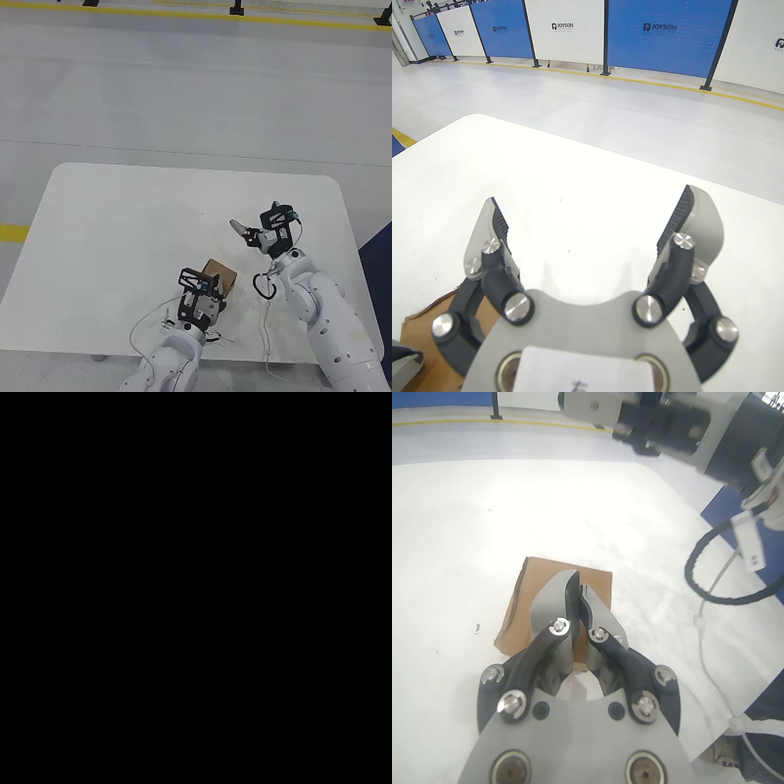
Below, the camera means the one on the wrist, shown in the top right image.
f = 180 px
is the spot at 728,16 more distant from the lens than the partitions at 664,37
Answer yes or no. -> no
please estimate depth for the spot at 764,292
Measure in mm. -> ~246 mm
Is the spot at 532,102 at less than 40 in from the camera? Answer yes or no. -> no
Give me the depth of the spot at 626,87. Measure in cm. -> ~239.6 cm
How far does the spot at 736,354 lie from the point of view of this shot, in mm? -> ~204 mm
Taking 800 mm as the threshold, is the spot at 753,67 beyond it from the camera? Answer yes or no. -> yes
